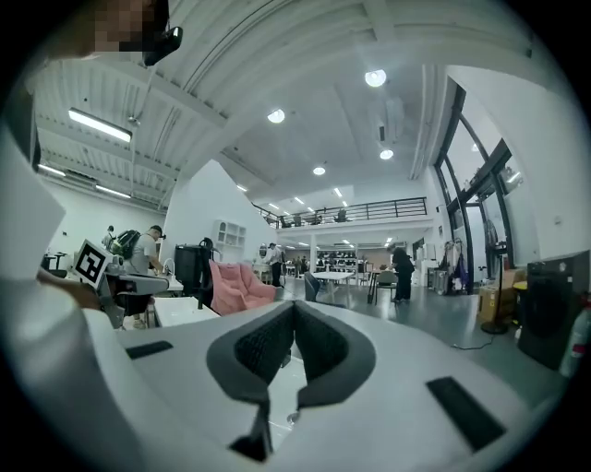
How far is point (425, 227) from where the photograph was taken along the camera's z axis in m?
4.188

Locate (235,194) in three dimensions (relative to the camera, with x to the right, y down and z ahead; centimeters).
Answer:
(-183.9, -119.8, 400.9)

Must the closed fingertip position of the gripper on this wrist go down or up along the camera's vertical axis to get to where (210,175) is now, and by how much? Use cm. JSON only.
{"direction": "up", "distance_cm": 159.1}

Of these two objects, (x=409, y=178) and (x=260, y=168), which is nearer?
(x=409, y=178)

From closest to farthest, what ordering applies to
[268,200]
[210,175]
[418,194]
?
1. [210,175]
2. [418,194]
3. [268,200]

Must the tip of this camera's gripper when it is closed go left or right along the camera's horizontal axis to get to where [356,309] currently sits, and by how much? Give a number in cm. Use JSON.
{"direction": "right", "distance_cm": 120.6}

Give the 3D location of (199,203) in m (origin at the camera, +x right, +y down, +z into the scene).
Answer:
(-2.293, -0.733, 2.914)

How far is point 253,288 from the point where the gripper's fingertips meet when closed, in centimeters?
182.5

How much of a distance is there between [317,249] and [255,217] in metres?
3.526

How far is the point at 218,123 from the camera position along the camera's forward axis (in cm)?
124.3

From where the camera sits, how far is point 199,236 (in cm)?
282.8

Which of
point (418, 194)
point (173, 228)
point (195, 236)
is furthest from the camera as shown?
point (418, 194)

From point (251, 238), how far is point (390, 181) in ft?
20.904

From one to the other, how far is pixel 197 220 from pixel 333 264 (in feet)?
17.321

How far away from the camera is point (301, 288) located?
15.190 feet

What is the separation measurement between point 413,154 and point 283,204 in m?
7.918

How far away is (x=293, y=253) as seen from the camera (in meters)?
7.953

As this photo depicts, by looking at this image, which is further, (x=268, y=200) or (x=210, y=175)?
(x=268, y=200)

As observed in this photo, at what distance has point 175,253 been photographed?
1949mm

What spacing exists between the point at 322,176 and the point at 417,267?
6230 millimetres

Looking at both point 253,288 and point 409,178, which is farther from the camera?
point 409,178

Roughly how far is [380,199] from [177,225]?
696.8 centimetres

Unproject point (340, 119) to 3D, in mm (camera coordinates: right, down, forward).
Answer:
(1521, -3920, 3846)

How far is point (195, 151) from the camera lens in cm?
169.2

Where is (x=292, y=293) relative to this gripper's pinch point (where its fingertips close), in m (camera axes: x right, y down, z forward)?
(-0.091, 1.633, 3.624)

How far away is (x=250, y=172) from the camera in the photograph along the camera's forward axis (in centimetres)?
681.0

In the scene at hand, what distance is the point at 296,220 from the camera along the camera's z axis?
24.906ft
